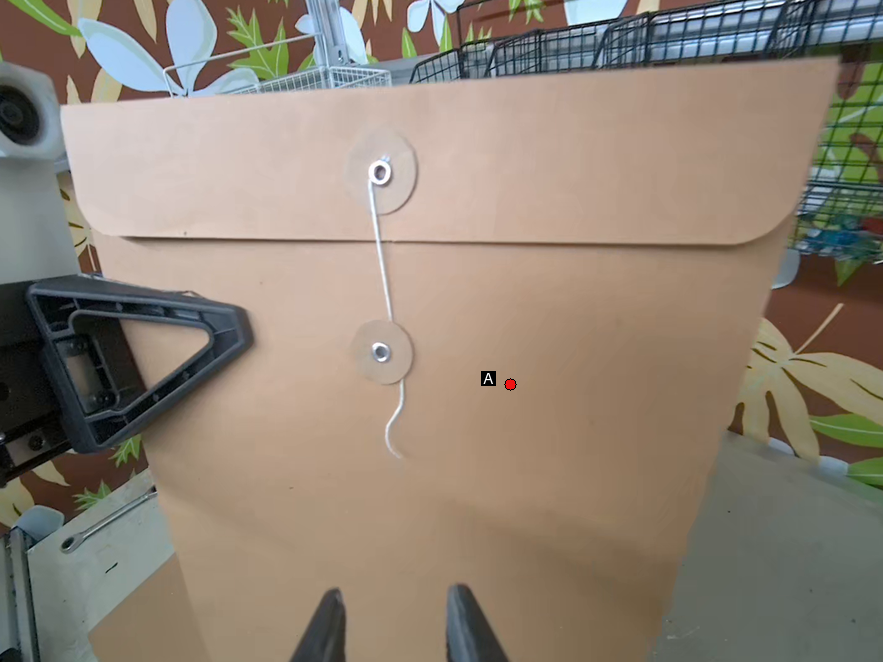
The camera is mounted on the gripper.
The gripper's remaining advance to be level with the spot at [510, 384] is 7.1 cm.
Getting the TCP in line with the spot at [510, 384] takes 4.1 cm right and 1.6 cm up.
